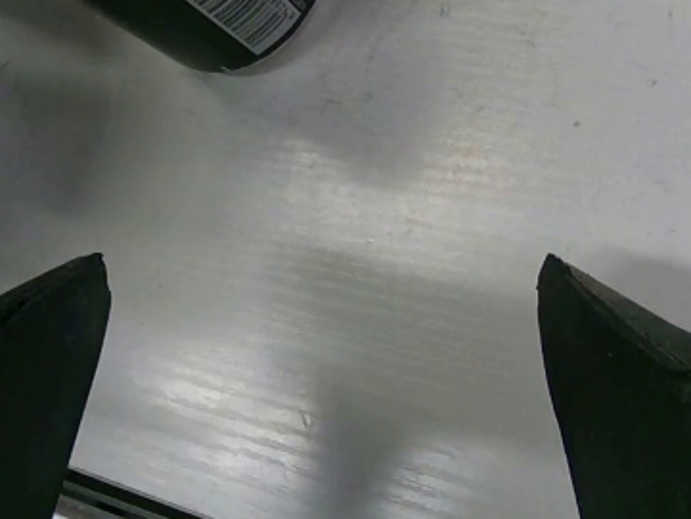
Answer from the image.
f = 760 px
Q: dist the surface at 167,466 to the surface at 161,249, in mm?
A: about 57 millimetres
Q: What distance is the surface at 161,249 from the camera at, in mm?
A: about 209 millimetres
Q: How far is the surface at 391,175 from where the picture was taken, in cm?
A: about 18.7 centimetres
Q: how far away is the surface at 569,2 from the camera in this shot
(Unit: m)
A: about 0.176 metres
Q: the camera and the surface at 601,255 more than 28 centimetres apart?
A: nope
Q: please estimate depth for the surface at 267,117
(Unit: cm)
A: about 20.2 centimetres
